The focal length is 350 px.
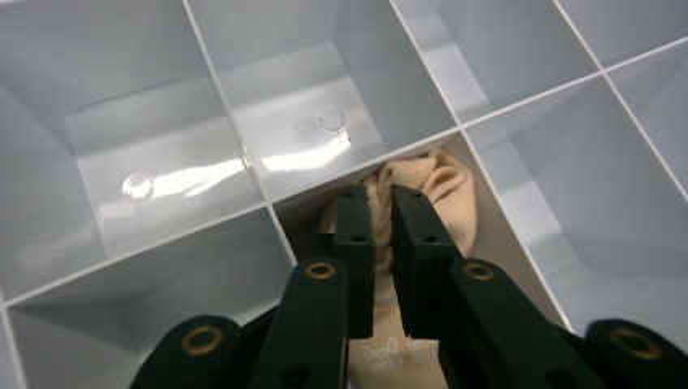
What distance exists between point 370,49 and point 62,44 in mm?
105

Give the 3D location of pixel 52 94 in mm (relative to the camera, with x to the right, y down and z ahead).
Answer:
(-109, -37, 131)

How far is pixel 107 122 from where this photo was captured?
14.5cm

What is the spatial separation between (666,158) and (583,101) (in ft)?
0.241

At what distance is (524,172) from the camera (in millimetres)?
170

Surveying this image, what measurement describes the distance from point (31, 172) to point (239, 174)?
66 mm

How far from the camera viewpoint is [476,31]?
167 mm

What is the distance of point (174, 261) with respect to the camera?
0.106m

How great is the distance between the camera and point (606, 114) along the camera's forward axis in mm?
126

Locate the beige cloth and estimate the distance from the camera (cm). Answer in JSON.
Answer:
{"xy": [443, 190], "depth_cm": 9.3}

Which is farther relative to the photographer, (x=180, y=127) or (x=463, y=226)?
(x=180, y=127)

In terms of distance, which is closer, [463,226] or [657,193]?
[463,226]

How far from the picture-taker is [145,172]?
0.142 meters

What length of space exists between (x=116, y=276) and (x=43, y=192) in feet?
0.142

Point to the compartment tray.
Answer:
(242, 153)

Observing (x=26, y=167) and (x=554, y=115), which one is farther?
(x=554, y=115)

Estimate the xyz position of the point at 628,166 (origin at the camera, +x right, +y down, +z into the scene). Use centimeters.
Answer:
(10.2, -1.0, 12.5)

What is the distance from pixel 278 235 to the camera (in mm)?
96

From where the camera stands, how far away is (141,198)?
13.9 cm
